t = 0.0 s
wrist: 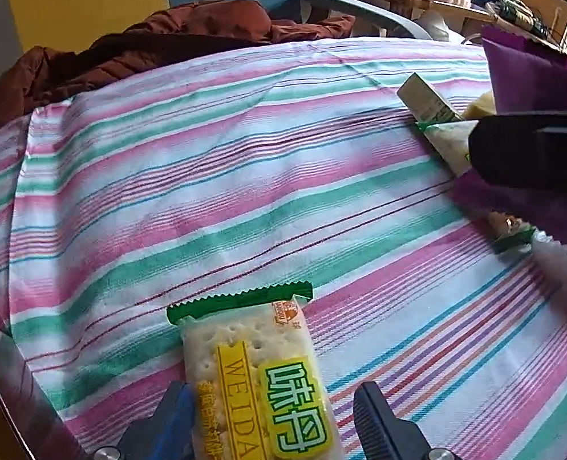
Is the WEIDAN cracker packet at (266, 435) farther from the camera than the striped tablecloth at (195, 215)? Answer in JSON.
{"value": false}

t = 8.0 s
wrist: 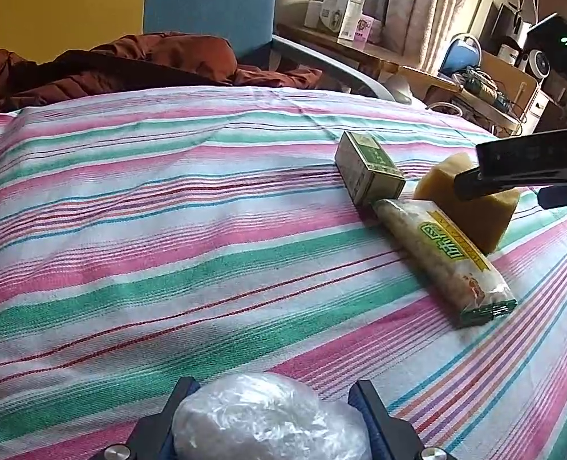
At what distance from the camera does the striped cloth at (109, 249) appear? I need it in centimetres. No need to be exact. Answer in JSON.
{"value_cm": 16}

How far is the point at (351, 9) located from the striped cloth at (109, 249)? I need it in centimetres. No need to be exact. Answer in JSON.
{"value_cm": 128}

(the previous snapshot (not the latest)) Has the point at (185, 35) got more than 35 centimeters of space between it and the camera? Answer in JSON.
{"value": true}

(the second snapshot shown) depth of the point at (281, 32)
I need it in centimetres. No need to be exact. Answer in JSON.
{"value_cm": 119}

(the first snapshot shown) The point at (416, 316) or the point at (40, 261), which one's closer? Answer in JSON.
{"value": "point at (416, 316)"}

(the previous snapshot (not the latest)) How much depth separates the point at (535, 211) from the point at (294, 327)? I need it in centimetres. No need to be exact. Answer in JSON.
{"value_cm": 5}

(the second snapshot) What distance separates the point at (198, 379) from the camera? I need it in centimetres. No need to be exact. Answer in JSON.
{"value_cm": 12}

